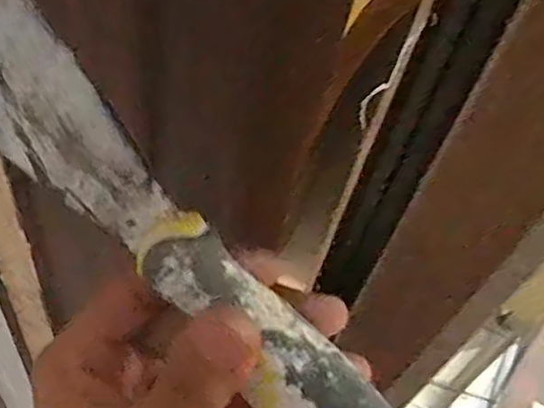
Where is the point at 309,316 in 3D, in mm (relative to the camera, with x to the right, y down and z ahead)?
(10, 32, 190)

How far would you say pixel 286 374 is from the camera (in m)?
0.174

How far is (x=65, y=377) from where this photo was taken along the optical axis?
19.6 centimetres

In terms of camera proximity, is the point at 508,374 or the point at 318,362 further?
the point at 508,374

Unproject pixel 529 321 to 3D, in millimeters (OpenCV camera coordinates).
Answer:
(675, 316, 1831)

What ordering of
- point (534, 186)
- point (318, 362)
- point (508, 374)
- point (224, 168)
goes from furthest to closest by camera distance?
point (508, 374)
point (224, 168)
point (534, 186)
point (318, 362)

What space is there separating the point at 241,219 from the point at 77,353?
12.1 cm

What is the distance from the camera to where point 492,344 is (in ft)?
5.902

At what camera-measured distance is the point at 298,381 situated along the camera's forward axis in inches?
6.85

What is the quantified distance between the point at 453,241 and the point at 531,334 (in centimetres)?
175.1

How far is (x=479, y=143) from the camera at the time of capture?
0.200m

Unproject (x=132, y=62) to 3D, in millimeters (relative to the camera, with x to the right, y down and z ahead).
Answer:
(-55, -55, 257)

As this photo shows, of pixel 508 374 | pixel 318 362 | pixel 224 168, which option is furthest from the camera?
pixel 508 374

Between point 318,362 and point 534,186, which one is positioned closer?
point 318,362

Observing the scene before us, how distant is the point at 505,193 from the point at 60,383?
0.480 feet

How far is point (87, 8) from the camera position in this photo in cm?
23.7

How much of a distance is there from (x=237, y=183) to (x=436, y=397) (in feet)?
4.962

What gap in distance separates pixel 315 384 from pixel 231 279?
36 mm

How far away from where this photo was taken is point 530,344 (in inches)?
71.05

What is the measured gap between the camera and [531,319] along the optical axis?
183.8cm

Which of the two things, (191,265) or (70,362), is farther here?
(70,362)

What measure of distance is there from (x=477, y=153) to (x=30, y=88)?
0.131 m

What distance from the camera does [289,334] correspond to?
6.99 inches
